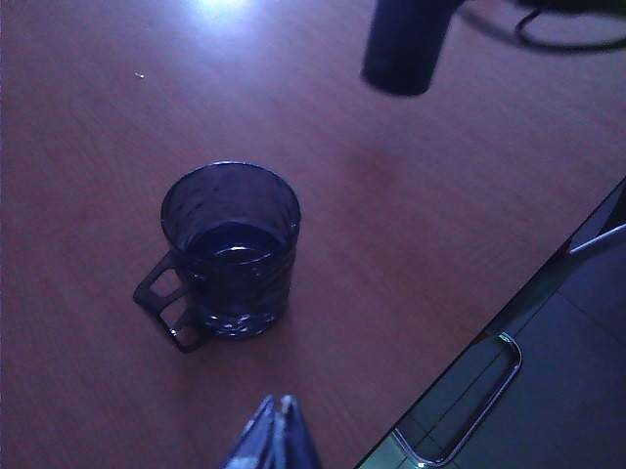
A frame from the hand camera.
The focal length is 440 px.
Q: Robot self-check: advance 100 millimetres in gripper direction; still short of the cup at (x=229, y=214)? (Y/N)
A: Y
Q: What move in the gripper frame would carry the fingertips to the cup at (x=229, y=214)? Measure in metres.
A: It's 0.056 metres to the left, 0.056 metres down and 0.210 metres forward.
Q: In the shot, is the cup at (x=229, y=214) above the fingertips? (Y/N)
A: Y.
